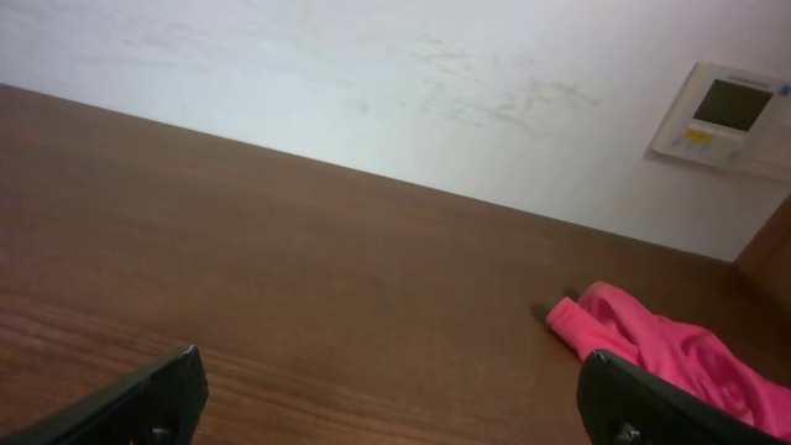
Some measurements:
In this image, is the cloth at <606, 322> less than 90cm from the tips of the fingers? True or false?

True.

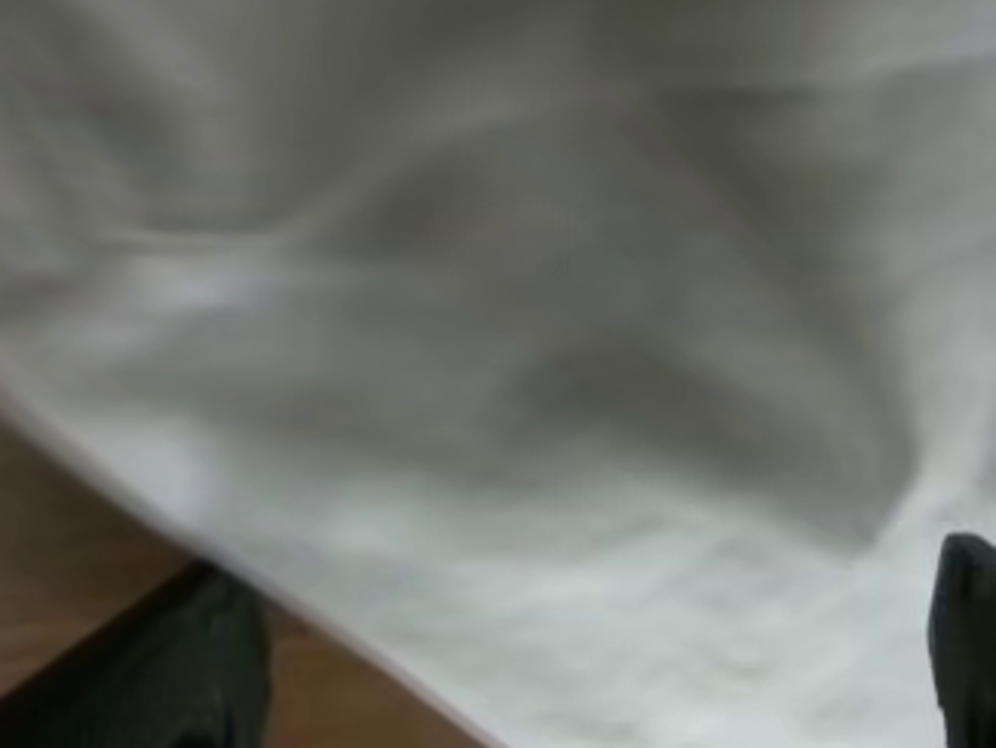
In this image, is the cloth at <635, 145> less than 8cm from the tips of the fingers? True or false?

True.

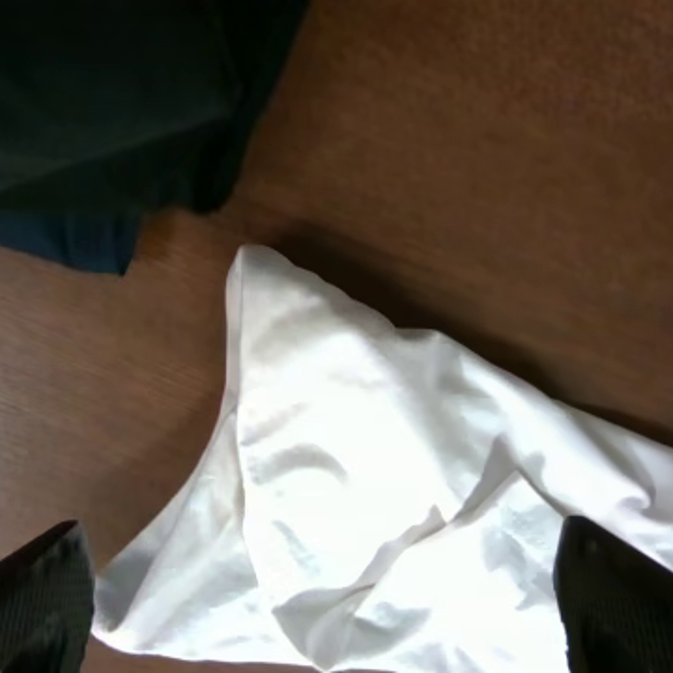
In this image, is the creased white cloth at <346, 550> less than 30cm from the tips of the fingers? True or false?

True.

